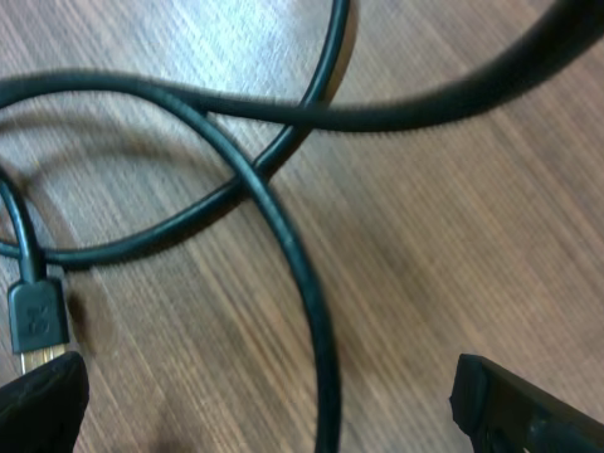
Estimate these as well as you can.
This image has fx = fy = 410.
Q1. i need the depth for the surface at (246, 66)
Report lengths in mm.
A1. About 139mm

Q2. what depth is the surface at (161, 19) at
Report lengths in mm.
A2. About 142mm

Q3. distance from the surface at (35, 78) to the surface at (161, 19)? Report lengths in mm.
A3. About 47mm

Q4. Estimate how far from the lens the surface at (35, 78) is. Report lengths in mm.
A4. About 130mm

Q5. how far is it the surface at (375, 357) to the surface at (102, 67)
Report lengths in mm.
A5. About 135mm

